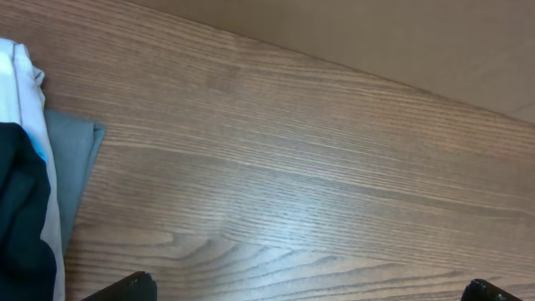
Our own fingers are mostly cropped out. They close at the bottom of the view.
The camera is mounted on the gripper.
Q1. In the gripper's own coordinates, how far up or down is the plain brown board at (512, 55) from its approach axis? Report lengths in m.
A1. The up/down move of the end effector in its own frame that lines it up with the plain brown board at (512, 55) is 0.04 m up.

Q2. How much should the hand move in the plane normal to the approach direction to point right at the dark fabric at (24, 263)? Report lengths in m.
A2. The sideways and vertical offset from the gripper's axis to the dark fabric at (24, 263) is 0.20 m left and 0.08 m down.

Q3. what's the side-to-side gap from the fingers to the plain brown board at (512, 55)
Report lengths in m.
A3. Taken left-right from the claw, the plain brown board at (512, 55) is located 0.24 m right.

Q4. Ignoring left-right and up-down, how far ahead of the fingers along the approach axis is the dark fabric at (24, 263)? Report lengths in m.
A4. In the gripper's forward direction, the gap from the tips to the dark fabric at (24, 263) measures 0.10 m.

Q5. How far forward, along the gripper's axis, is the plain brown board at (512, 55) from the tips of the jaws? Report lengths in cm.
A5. The plain brown board at (512, 55) lies ahead of the gripper tips, along the gripper axis, by 33 cm.

